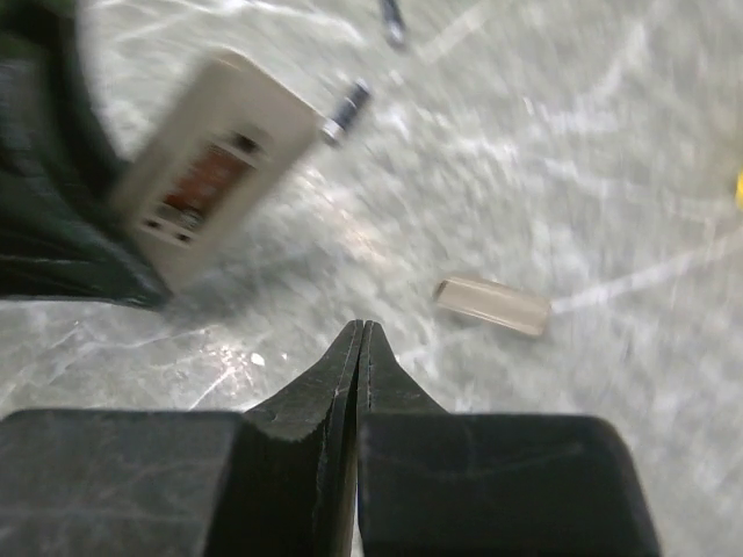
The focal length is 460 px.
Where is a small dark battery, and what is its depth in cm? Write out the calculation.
Position in the image: (337, 127)
Endpoints: (326, 140), (366, 86)
Span in pixels = √((366 − 326)² + (140 − 86)²) = 67 px
True span ≈ 4.4 cm
Distance from the camera = focal length × true span / span in pixels = 460 × 4.4 / 67 = 30.2 cm
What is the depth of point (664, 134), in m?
0.285
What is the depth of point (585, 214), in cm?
27.5
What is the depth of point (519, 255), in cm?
27.0
